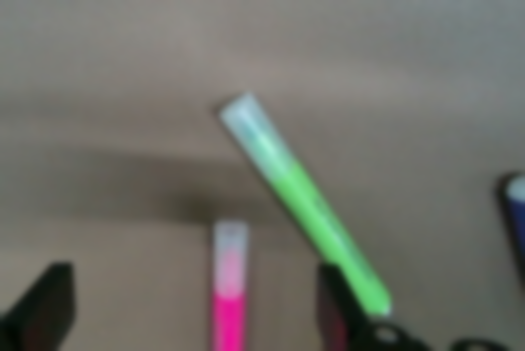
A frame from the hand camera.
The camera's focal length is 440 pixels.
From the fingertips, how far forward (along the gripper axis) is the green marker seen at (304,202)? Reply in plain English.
Roughly 3.5 cm.
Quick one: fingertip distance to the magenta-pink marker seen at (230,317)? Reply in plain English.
Something like 6.9 cm.
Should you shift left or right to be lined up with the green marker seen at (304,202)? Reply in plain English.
Looks like right.
